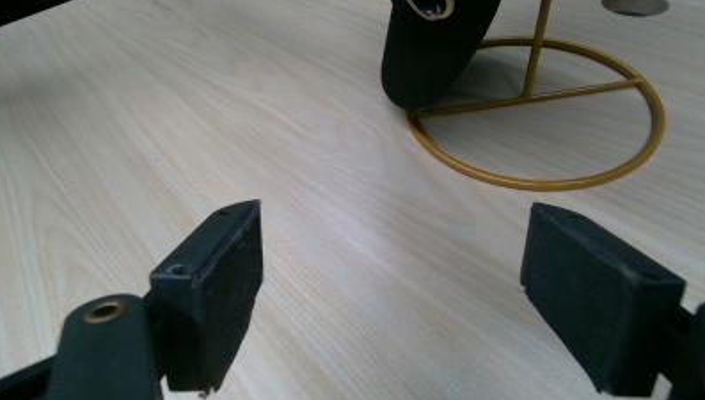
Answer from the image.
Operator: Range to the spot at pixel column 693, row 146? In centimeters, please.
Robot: 21.5cm
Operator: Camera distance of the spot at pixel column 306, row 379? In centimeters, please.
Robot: 16.0cm
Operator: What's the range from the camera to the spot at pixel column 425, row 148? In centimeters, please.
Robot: 23.7cm
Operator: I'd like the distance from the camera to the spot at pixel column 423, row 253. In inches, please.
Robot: 7.5in
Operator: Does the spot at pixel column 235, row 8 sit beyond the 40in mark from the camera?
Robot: nope
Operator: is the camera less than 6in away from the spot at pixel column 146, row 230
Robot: nope
